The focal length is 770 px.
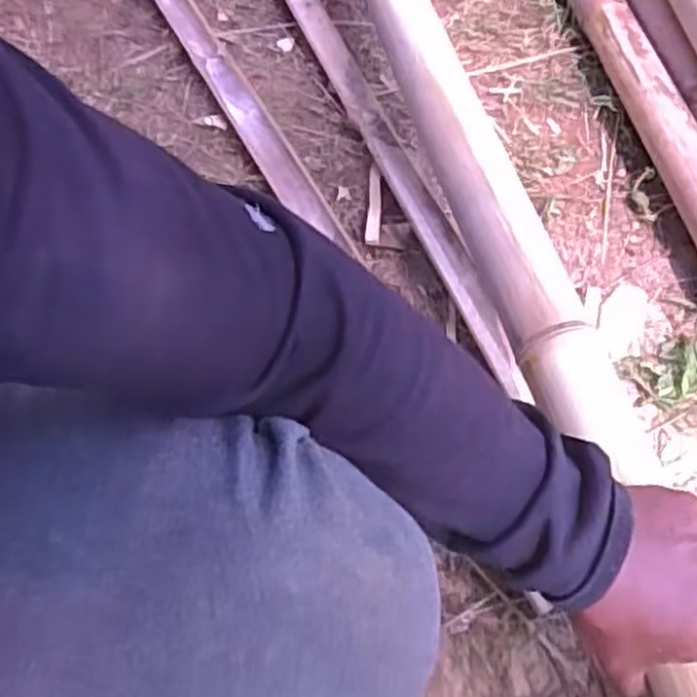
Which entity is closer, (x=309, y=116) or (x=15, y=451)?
(x=15, y=451)

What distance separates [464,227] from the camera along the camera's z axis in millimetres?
622

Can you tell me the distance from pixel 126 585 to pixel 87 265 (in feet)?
0.37

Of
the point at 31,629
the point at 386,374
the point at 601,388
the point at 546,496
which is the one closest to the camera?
the point at 31,629

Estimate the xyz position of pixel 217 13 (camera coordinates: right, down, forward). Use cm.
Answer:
(-16.4, -43.8, 98.0)

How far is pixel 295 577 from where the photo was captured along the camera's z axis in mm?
271

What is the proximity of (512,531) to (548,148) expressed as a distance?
565mm

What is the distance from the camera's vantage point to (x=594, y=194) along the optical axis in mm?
800

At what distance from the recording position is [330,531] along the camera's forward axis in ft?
0.94

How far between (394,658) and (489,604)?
36.7cm

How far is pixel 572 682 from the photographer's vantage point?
1.941 ft

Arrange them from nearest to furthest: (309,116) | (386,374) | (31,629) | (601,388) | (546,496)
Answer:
(31,629) < (386,374) < (546,496) < (601,388) < (309,116)

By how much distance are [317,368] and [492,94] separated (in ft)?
2.15

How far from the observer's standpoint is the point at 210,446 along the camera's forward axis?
1.068ft

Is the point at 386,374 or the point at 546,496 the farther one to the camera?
the point at 546,496

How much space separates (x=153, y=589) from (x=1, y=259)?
0.401 feet

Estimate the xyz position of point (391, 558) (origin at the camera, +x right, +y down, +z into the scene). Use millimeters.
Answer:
(19, 76, 297)

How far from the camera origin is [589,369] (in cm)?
53.5

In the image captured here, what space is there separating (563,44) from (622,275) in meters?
0.34

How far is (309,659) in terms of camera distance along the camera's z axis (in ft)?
0.87

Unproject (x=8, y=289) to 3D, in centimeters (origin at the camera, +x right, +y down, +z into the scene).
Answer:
(-9.1, -1.8, 22.5)

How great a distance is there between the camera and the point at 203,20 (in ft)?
3.15

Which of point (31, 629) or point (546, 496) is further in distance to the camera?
point (546, 496)
